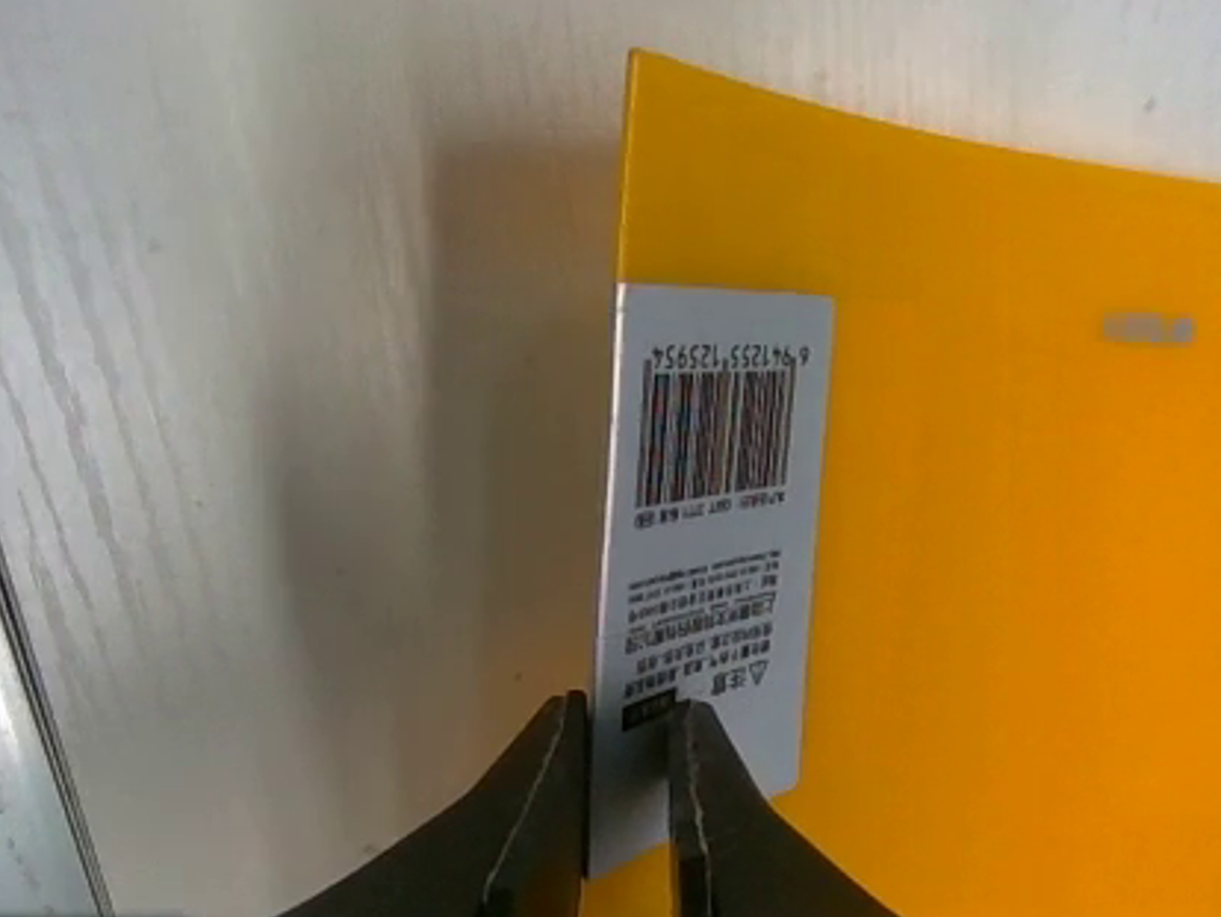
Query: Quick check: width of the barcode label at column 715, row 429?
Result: about 0.6 in
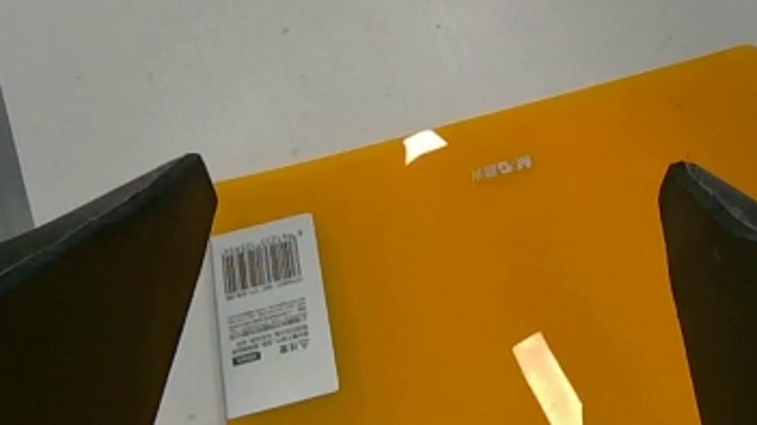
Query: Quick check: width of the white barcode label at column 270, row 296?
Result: about 1.6 in
